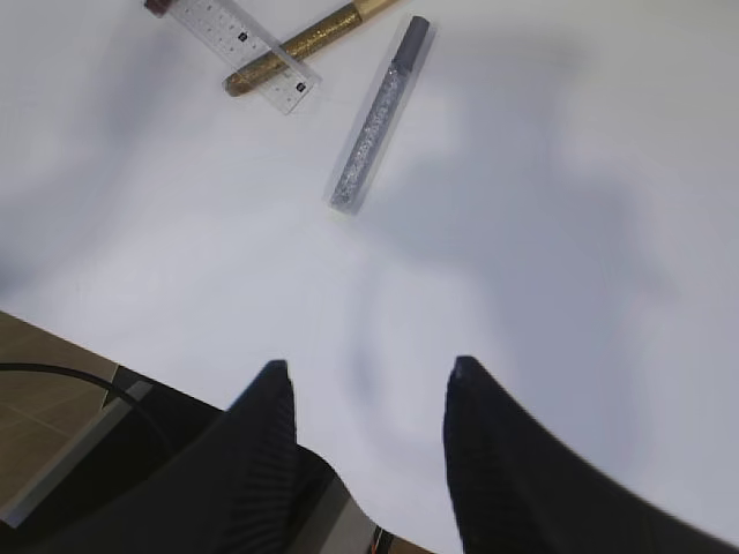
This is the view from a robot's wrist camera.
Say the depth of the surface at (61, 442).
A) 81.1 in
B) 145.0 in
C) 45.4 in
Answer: C) 45.4 in
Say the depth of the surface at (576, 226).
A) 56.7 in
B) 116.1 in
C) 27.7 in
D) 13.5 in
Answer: D) 13.5 in
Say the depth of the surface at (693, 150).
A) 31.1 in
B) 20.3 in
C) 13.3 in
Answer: C) 13.3 in
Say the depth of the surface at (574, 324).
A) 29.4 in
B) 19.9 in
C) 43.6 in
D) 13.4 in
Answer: D) 13.4 in
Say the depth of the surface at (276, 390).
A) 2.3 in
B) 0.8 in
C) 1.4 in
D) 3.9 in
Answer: D) 3.9 in
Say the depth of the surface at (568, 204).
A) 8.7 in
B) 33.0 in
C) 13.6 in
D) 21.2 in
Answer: C) 13.6 in
